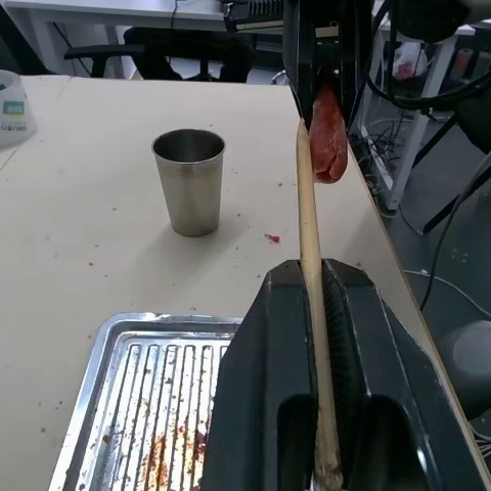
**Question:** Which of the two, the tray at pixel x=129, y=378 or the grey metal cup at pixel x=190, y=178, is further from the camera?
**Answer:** the grey metal cup

